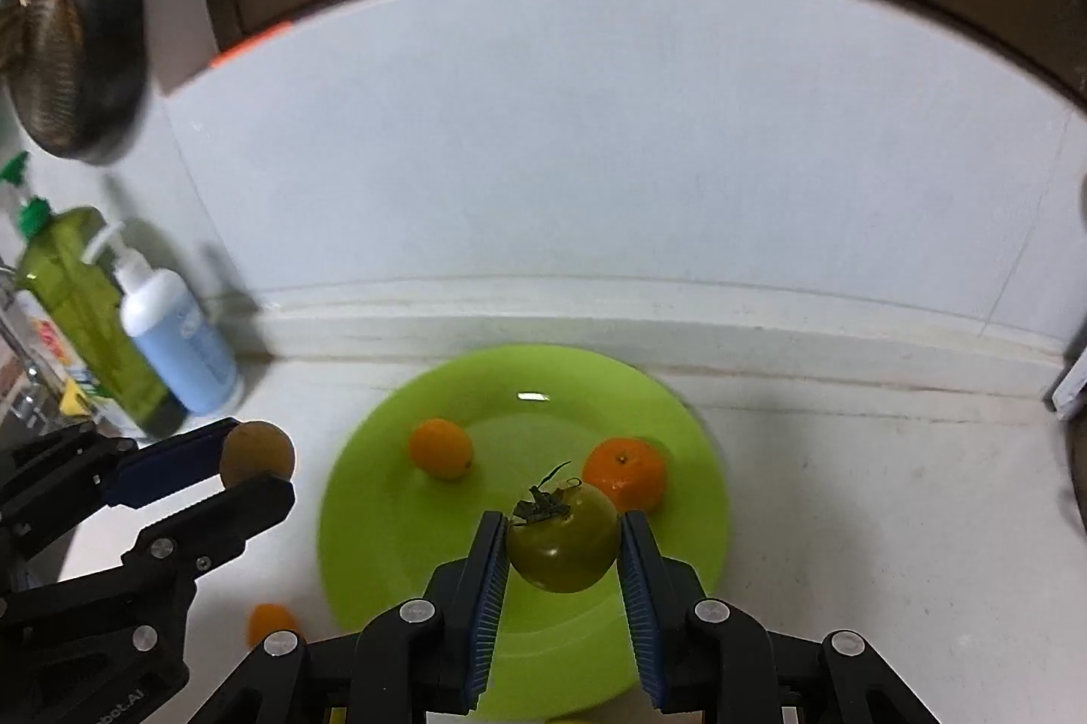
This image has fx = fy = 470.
<question>How much distance separates the camera from the green tomato at pixel <562, 552> in inches? A rough figure will do.</question>
<answer>~4 inches.</answer>
<question>From this photo, how wide is the green tomato at pixel <562, 552> in inches? A rough figure will do.</question>
<answer>~1 inch.</answer>
<question>how far away is the green plate from the camera in this shot
(in inches) A rough figure will do.</question>
<answer>~11 inches.</answer>
